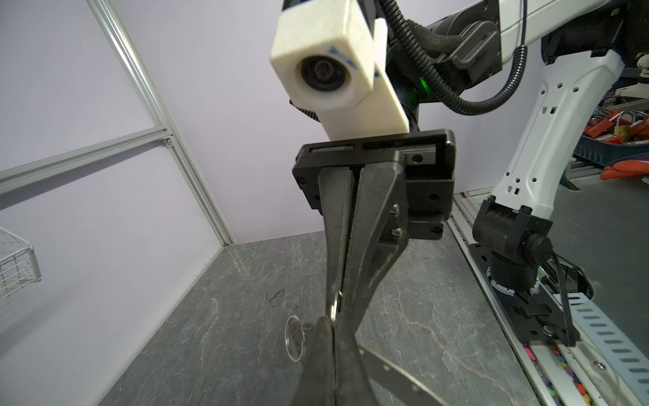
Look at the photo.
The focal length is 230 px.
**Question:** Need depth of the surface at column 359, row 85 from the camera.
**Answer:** 9.5 centimetres

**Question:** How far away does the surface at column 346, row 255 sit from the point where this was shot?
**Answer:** 11.2 centimetres

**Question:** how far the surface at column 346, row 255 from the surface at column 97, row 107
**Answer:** 72.1 centimetres

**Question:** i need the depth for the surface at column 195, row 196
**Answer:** 75.9 centimetres

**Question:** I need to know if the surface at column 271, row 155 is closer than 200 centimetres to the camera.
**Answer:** yep

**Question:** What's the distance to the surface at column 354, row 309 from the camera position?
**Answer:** 10.4 centimetres

